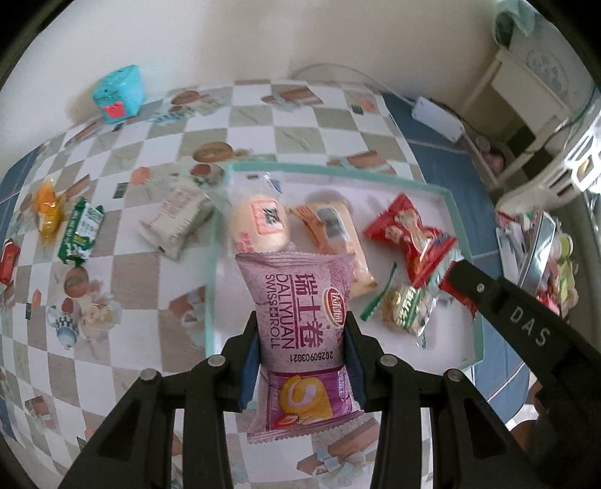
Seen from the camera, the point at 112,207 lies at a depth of 22cm.
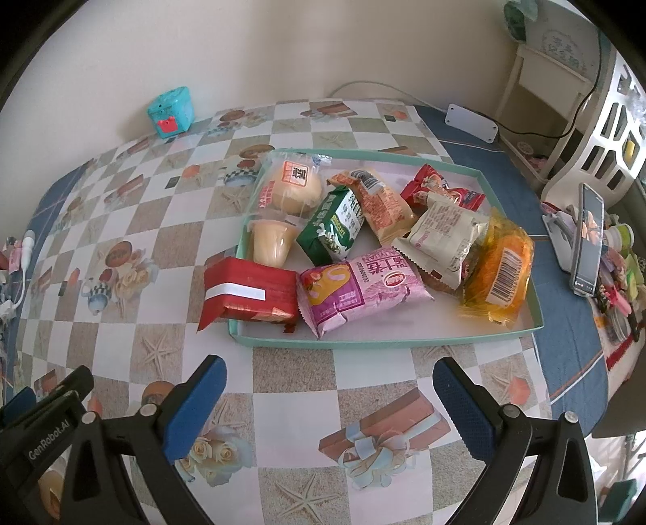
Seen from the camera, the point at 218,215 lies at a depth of 26cm.
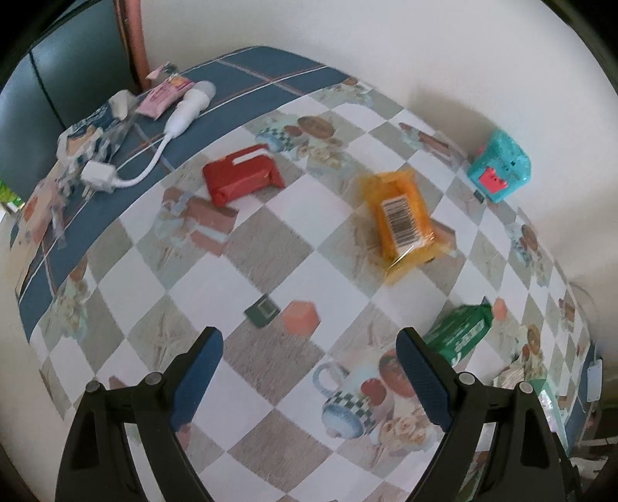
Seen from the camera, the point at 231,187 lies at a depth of 20cm.
